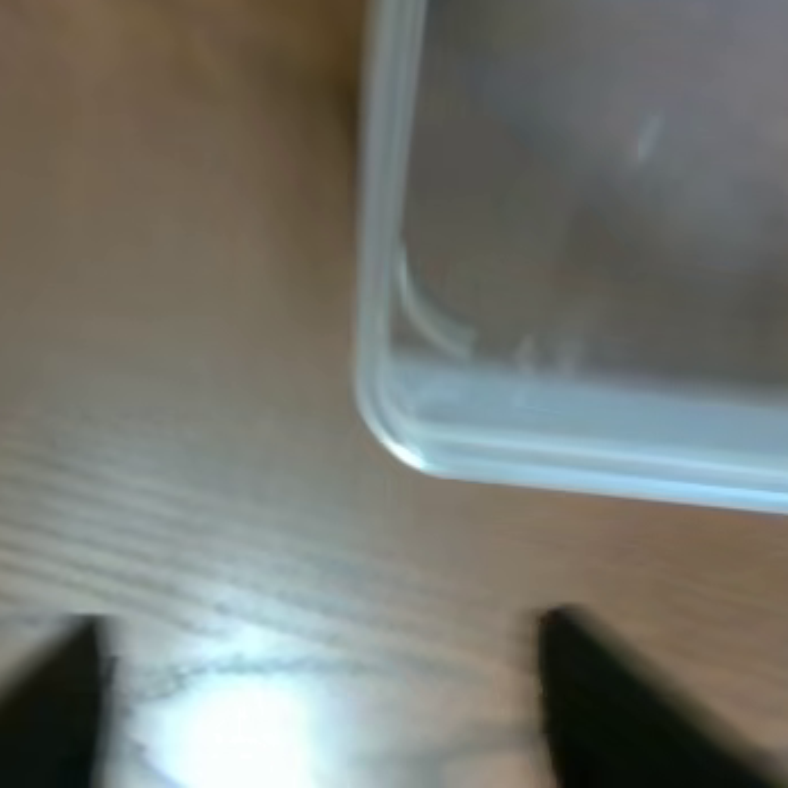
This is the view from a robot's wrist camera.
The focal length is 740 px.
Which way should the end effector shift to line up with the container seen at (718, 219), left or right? right
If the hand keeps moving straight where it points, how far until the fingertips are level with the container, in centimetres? 17.6
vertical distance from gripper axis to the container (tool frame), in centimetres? up: 1.2
